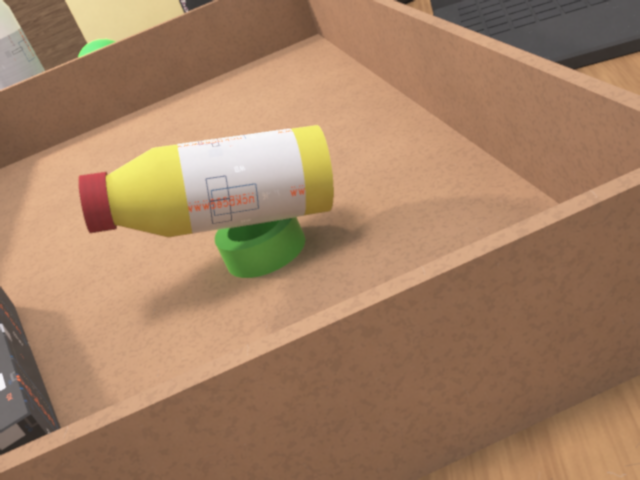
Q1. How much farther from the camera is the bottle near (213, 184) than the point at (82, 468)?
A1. 14.1cm behind.

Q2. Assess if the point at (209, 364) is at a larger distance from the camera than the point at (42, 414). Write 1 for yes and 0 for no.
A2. 0

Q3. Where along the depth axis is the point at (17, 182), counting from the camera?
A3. About 67.4cm.

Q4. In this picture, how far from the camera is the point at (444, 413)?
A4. The camera is 22.7cm from the point at (444, 413).

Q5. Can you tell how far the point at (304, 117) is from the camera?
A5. Maybe 55.7cm.

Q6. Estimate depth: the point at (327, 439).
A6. Estimated at 21.9cm.

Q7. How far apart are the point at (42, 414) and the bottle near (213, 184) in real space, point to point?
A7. About 13.0cm, straight-line.

